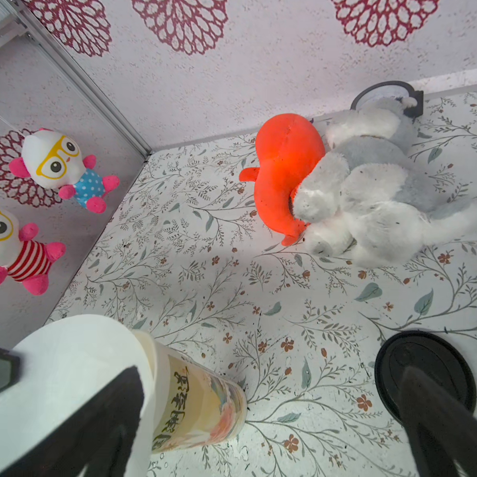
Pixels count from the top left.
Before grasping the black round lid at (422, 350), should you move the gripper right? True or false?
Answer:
True
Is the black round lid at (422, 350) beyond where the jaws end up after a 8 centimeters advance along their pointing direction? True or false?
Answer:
True
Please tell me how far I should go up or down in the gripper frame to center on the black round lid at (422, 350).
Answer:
Down: 14.4 centimeters
